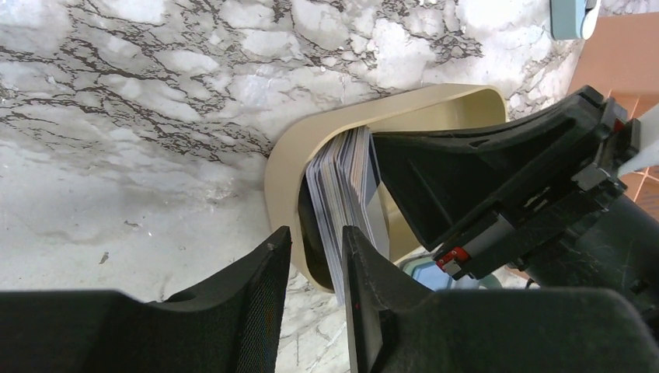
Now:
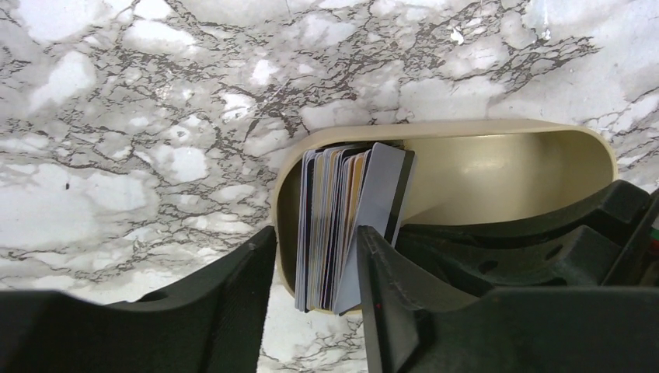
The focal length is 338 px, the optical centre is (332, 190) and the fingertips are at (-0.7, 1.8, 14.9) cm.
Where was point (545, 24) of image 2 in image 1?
[464, 21]
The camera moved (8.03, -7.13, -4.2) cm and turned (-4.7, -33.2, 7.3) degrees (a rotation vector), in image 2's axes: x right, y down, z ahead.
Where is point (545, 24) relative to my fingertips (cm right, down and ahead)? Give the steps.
In image 1: (464, 21)
Lens distortion: small
Corrected for the turn = (464, 21) rotated by (4.7, 33.2, -7.3) degrees = (780, -175)
Parallax in x = 780 - 545 = 235 px
Pixels from centre = 780 - 332 = 448 px
Depth = (focal length × move right - pixels from centre × move ahead) / parallax = (338 × 8.03 - 448 × (-4.2)) / 235 = (2714.14 - (-1881.6)) / 235 = 4595.74 / 235 = 19.6 cm
Right of the camera ≈ 12.5 cm
Down from the camera ≈ -9.7 cm
Offset = (right, down, depth) - fingertips = (12.5, -9.7, 19.6) - (-0.7, 1.8, 14.9) = (13.2, -11.5, 4.7) cm
Between the fingers? no
